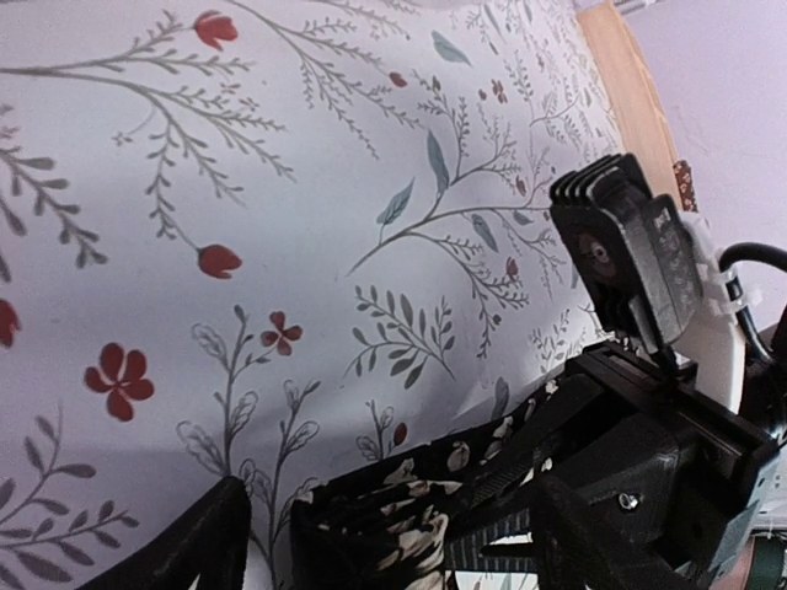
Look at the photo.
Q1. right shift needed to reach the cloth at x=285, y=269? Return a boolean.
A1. false

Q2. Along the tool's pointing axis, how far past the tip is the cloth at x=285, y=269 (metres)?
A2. 0.04 m

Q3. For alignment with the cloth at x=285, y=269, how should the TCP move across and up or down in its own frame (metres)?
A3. left: 0.03 m and up: 0.04 m

